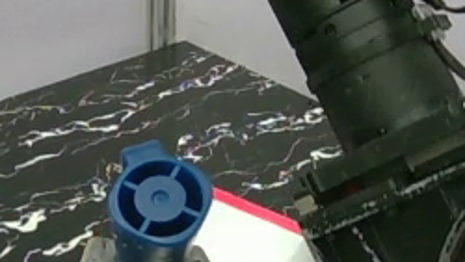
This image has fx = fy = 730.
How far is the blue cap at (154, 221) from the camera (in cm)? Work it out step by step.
Actual span: about 1.1 cm
Edge pixels: (109, 207), (194, 234)
Span in the image = sqrt((194 - 109)^2 + (234 - 207)^2) = 89 px
Depth = focal length * actual span / span in the image = 730 * 1.1 / 89 = 9.0 cm
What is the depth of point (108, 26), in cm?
101.3
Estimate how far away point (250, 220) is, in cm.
38.9
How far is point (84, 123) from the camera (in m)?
0.855
